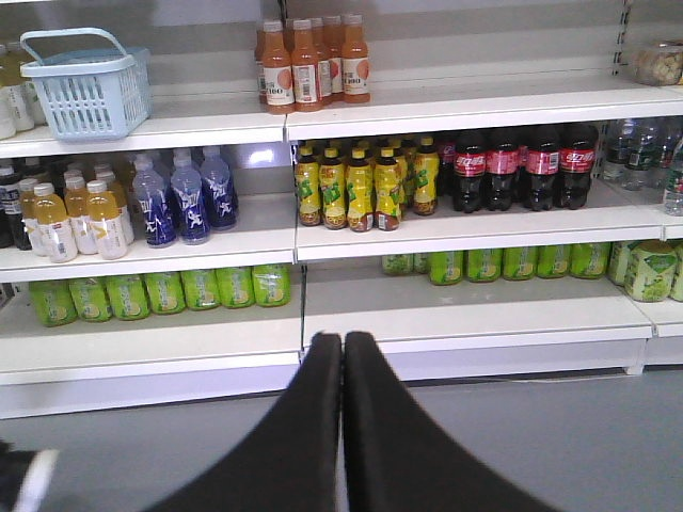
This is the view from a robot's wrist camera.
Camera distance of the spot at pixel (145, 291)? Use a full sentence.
The z-distance from the camera to the spot at pixel (145, 291) is 1.48 m.
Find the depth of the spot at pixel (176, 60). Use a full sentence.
The distance between the lens and the spot at pixel (176, 60) is 1.40 m.
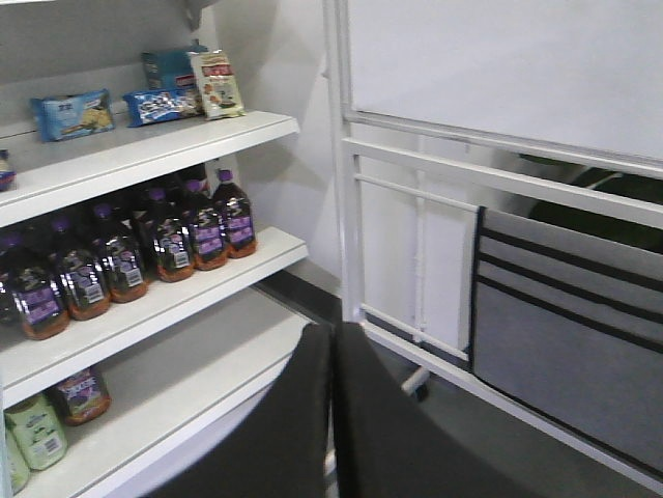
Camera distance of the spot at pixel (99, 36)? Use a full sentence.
The z-distance from the camera to the spot at pixel (99, 36) is 1.11 m.
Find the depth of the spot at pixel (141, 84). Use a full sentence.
The distance between the lens and the spot at pixel (141, 84) is 1.20 m.
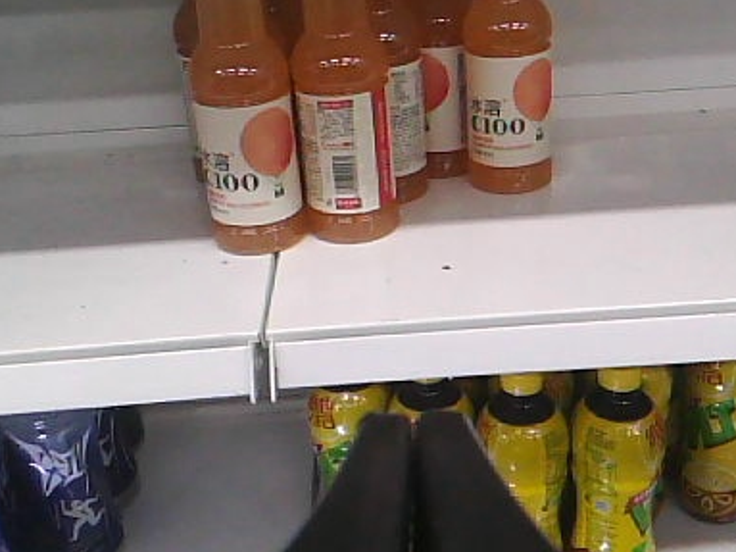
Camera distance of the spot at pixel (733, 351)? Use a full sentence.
The z-distance from the camera to the spot at pixel (733, 351) is 0.55 m.
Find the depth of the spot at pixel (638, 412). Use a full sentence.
The distance between the lens and the spot at pixel (638, 412) is 0.66 m.
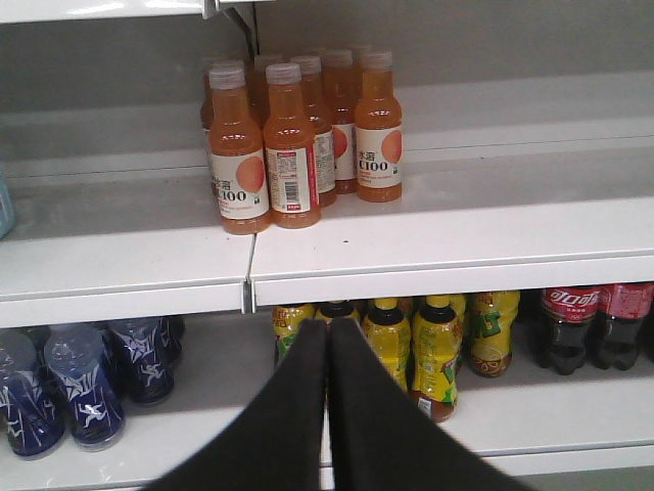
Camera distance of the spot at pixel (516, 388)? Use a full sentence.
The z-distance from the camera to the spot at pixel (516, 388) is 0.77 m.
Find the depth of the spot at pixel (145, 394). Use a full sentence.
The distance between the lens and the spot at pixel (145, 394) is 0.78 m.
